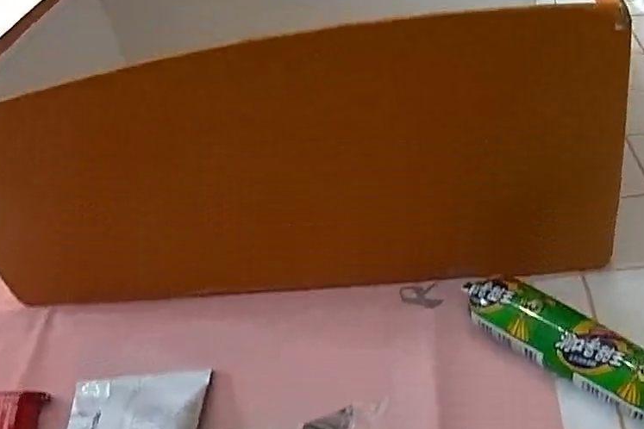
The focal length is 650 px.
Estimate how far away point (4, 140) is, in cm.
23.1
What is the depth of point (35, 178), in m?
0.245
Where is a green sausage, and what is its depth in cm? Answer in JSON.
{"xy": [572, 351], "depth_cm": 21.3}
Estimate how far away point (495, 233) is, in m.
0.250
